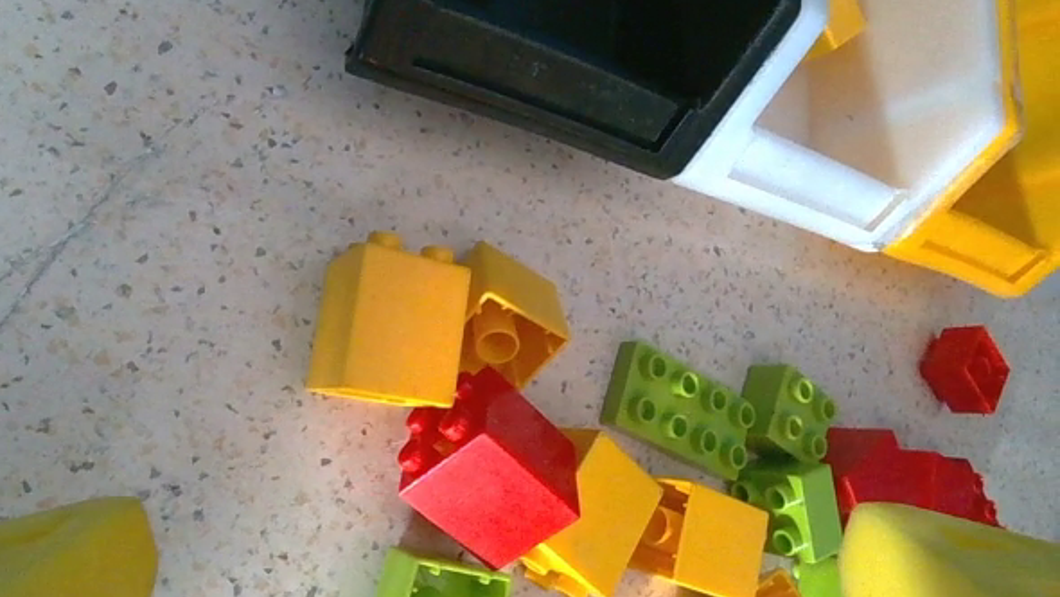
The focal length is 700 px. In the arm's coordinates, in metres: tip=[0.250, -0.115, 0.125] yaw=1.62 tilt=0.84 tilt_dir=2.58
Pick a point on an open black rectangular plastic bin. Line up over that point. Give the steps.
Open black rectangular plastic bin: pixel (521, 92)
Spot straight below the gripper: (270, 472)
Error right in the image ≈ 0.058 m
Error up in the image ≈ 0.110 m
Image right, in the arm's axes = (cos(yaw), sin(yaw)) = (cos(1.62), sin(1.62)) = (-0.049, 0.999)
Image up, in the arm's axes = (-sin(yaw), cos(yaw)) = (-0.999, -0.049)
Move = error right * image right + error up * image up = 0.058 * (-0.049, 0.999) + 0.110 * (-0.999, -0.049) = (-0.113, 0.053) m
Goal = tip + move = (0.250, -0.115) + (-0.113, 0.053) = (0.137, -0.062) m
Length of the move = sqrt((-0.113)^2 + 0.053^2) = 0.125 m
Already lined up (within 0.02 m)? 0.125 >= 0.02, so no
